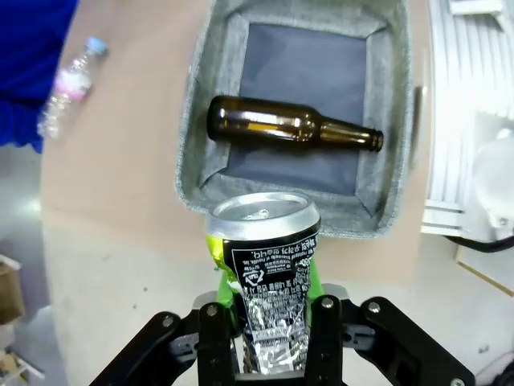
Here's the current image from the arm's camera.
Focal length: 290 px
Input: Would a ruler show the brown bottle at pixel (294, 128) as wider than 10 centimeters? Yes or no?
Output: No.
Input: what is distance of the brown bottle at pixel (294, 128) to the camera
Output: 298 millimeters.
